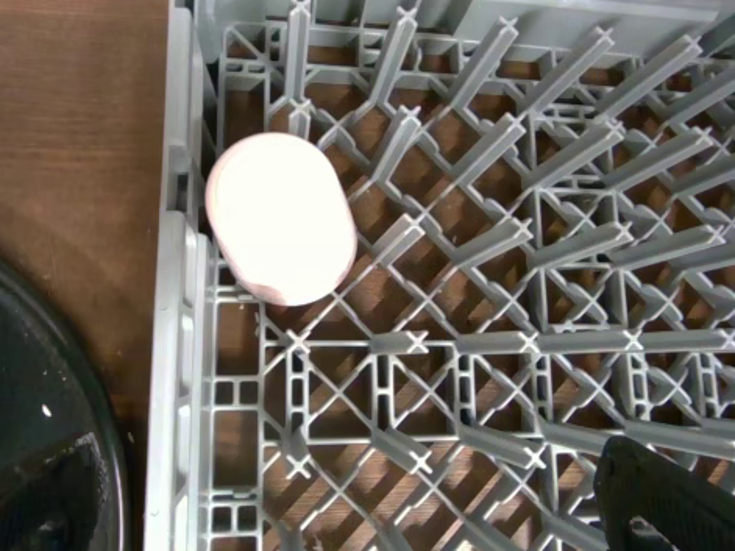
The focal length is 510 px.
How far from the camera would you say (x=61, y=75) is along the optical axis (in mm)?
312

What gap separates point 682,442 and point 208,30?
0.362 metres

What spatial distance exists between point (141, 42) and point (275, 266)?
0.695 feet

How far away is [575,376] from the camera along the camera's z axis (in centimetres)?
31.8

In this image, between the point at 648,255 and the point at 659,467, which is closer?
the point at 659,467

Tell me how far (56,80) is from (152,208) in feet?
0.344

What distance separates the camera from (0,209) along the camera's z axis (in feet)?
0.957

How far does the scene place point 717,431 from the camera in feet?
1.063

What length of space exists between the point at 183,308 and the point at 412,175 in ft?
0.599

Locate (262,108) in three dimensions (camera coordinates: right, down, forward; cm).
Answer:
(-6.7, -10.7, 32.2)

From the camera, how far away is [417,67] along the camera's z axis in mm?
336

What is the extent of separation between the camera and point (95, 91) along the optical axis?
1.033 ft

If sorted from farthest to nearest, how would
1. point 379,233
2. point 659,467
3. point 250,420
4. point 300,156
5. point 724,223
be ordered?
point 724,223 > point 379,233 > point 250,420 > point 300,156 > point 659,467

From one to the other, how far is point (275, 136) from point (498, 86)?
0.195 metres

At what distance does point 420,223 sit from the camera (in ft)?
1.043

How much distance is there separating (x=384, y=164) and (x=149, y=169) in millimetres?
149

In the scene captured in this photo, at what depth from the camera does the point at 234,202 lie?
21.1 cm

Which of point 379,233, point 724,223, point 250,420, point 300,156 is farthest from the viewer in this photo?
point 724,223

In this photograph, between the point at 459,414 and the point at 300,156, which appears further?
the point at 459,414

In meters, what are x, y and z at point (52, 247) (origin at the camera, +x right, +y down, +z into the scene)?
(-0.190, -0.017, 0.294)

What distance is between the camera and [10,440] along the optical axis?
0.268 meters

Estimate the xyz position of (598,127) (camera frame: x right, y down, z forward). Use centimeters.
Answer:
(12.0, -7.7, 26.9)

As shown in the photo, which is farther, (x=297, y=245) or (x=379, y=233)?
(x=379, y=233)
